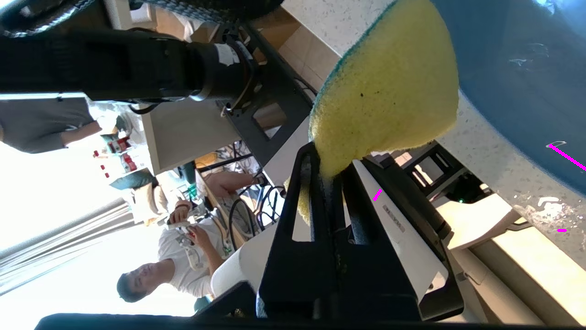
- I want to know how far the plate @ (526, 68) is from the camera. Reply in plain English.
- I'd say 0.21 m.
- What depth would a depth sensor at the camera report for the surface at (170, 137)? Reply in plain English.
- The surface at (170, 137) sits about 1.65 m away.
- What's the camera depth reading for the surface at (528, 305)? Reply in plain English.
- 1.14 m.
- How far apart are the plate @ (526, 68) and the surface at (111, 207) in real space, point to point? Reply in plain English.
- roughly 4.87 m
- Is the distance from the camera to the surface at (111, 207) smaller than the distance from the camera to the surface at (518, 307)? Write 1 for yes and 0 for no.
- 0
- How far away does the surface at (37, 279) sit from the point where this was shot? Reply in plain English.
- The camera is 3.57 m from the surface at (37, 279).
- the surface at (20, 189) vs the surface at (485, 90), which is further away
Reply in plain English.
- The surface at (20, 189), it's more distant.
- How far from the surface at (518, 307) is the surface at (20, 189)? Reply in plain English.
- Somewhere around 4.36 m.
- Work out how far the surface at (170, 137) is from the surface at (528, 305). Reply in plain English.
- Close to 1.83 m.
